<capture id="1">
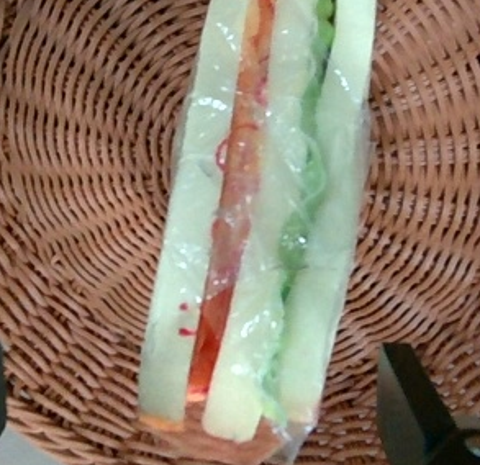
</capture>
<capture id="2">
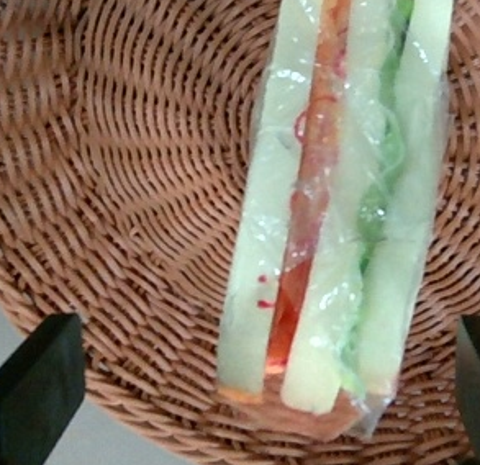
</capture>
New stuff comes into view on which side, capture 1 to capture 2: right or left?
left
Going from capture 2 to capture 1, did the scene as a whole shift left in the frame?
yes
